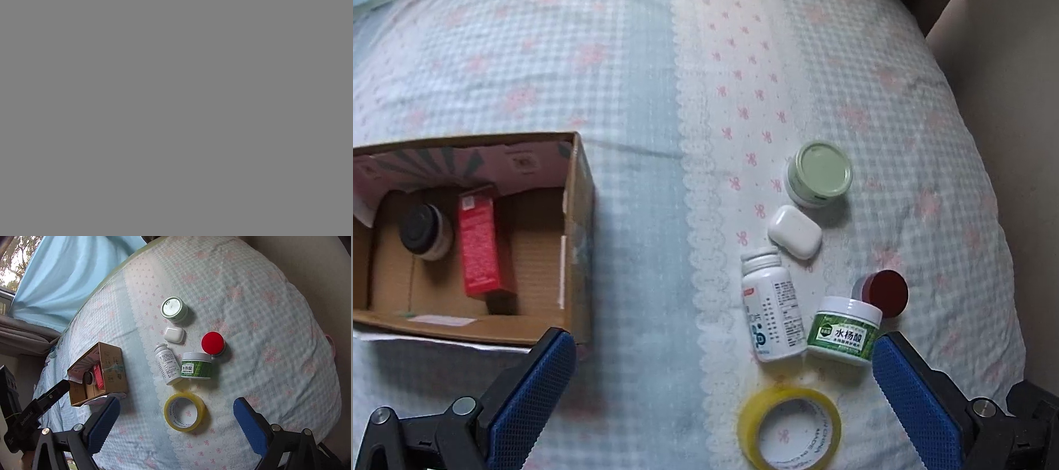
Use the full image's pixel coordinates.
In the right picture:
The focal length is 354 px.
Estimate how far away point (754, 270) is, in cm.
33.0
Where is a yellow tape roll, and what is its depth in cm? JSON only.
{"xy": [790, 432], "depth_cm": 31.7}
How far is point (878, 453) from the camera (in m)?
0.316
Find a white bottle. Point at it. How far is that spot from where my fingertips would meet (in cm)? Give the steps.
Where the fingertips would meet: at (725, 324), depth ~ 13.1 cm
White bottle: at (772, 306), depth ~ 31.1 cm
Forward = object depth - fingertip depth = 31.1 - 13.1 = 18.0 cm
Right of the fingertips ~ 4.2 cm
Down from the fingertips ~ 3.2 cm
Straight-line distance = sqrt(forward**2 + right**2 + down**2) = sqrt(18.0**2 + 4.2**2 + 3.2**2) = 18.8 cm
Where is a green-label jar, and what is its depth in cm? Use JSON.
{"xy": [844, 332], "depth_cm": 30.2}
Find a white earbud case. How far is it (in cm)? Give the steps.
Location: (795, 232)
Edges: (771, 216), (820, 248)
Apparent size = sqrt((820 - 771)**2 + (248 - 216)**2) = 59 px
Actual size ~ 6.2 cm
Distance from the camera = focal length * actual size / apparent size = 354 * 6.2 / 59 = 37.2 cm
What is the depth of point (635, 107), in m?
0.381
